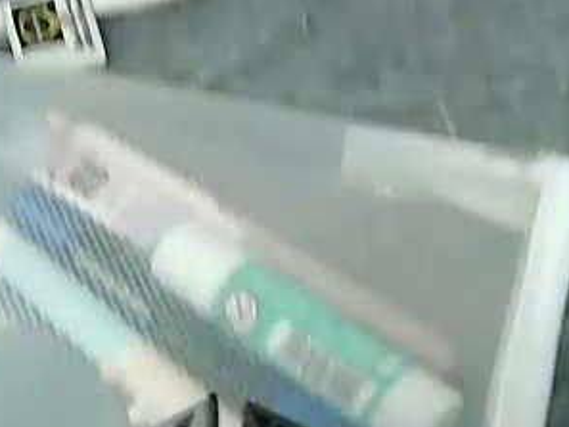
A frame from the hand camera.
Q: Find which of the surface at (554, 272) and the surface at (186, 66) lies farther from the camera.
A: The surface at (186, 66).
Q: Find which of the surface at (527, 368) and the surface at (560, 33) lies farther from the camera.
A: The surface at (560, 33).
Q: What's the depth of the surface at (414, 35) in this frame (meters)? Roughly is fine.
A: 0.30 metres.
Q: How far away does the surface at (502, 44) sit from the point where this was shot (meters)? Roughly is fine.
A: 0.29 metres.
